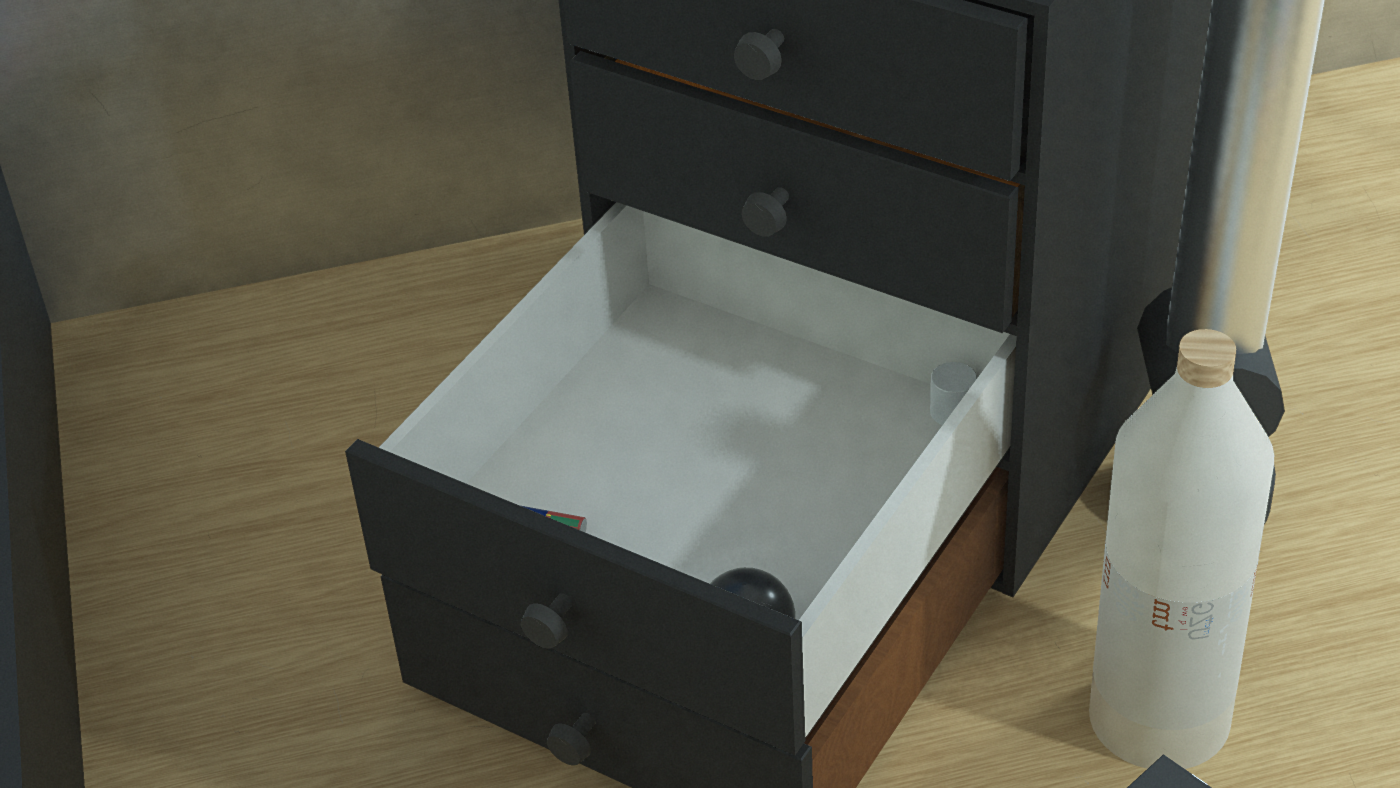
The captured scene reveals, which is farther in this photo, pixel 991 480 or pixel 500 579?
pixel 991 480

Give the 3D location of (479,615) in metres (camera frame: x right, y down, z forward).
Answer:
(-0.131, 0.132, 1.395)

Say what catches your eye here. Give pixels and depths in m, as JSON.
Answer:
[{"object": "cylinder", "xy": [949, 388], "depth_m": 1.474}]

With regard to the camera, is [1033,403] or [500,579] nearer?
[500,579]

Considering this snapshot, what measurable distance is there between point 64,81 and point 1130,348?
0.776 metres

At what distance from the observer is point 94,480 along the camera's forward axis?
5.502ft

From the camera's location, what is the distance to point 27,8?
5.331 ft

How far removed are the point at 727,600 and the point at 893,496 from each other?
0.439 feet

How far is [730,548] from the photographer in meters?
1.425

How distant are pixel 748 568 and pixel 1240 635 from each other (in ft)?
0.973

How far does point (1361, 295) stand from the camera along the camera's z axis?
1.754 meters

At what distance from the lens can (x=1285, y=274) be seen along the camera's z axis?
1.776 meters

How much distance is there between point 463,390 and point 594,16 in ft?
0.791

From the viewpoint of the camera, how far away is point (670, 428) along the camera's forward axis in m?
1.505

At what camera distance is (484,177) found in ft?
5.964

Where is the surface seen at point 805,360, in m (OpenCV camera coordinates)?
(0.070, -0.022, 1.546)

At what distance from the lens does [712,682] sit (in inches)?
51.45

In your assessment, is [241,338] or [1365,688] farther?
[241,338]
